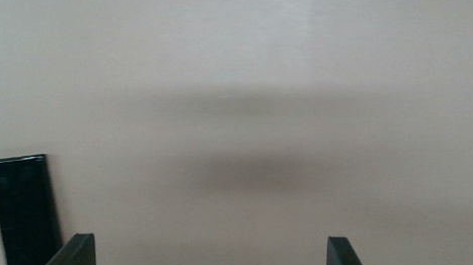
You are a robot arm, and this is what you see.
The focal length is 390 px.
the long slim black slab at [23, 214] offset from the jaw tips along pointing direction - 11.9 inches.
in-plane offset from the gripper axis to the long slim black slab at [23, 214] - 9.9 inches to the left, 4.3 inches down.
